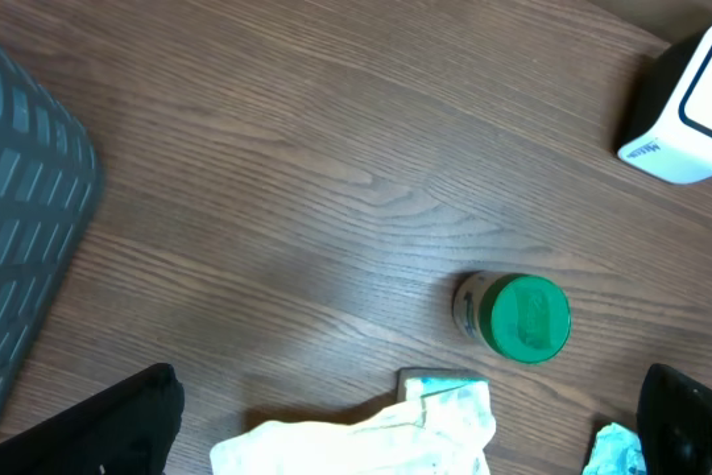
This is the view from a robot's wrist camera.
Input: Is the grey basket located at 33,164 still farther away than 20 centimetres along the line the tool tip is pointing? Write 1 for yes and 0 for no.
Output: 0
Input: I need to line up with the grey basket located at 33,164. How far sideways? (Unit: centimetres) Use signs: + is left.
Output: +18.7
